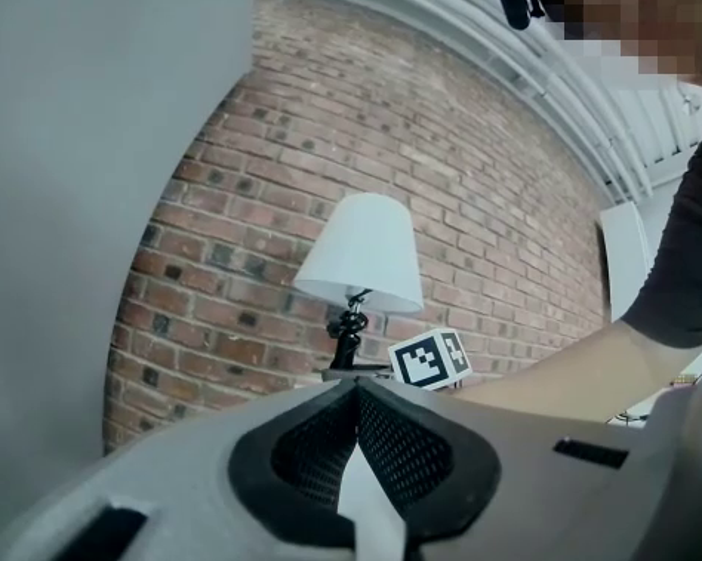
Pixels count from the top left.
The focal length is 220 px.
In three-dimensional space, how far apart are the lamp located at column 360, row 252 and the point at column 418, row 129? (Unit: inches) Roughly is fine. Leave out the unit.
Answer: 25
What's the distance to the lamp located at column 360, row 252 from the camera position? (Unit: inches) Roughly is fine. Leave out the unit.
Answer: 12
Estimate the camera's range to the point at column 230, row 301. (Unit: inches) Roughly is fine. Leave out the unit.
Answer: 17
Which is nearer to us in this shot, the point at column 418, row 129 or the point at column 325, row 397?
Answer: point at column 325, row 397
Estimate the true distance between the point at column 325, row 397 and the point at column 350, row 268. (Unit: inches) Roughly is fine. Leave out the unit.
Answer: 8
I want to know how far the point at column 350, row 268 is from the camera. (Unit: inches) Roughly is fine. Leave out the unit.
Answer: 11
